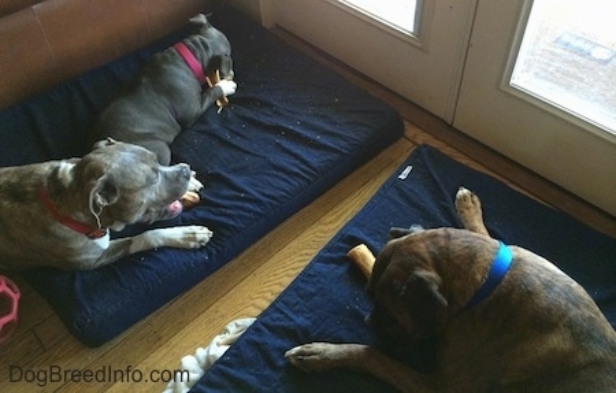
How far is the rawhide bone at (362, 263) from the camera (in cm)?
222.1
